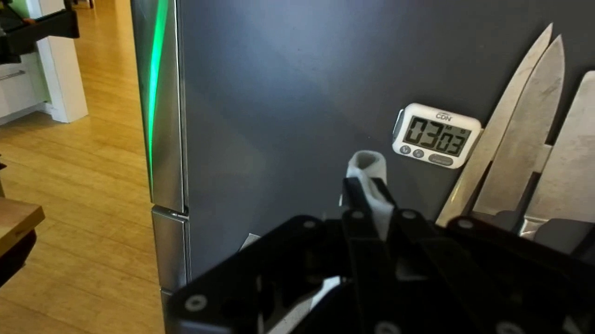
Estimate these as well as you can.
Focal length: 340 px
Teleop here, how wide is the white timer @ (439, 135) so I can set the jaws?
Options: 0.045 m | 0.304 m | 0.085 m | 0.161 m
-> 0.085 m
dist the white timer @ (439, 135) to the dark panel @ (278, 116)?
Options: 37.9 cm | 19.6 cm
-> 19.6 cm
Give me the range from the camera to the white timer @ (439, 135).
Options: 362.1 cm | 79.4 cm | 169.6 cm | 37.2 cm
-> 37.2 cm
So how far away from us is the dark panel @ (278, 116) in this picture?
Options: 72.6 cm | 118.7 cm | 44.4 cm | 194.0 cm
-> 44.4 cm
